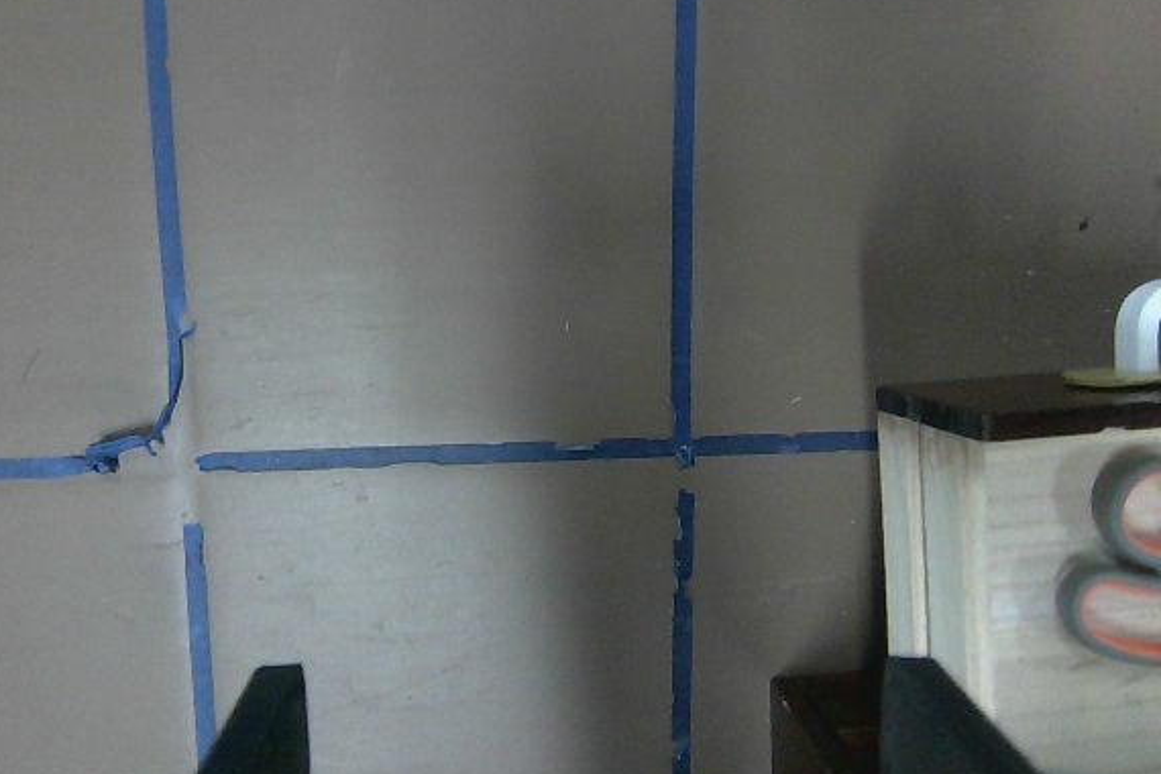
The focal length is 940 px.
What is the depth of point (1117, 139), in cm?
45.2
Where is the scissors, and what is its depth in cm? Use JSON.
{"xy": [1109, 599], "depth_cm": 36.0}
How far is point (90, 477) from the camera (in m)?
0.455
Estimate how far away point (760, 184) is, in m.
0.449
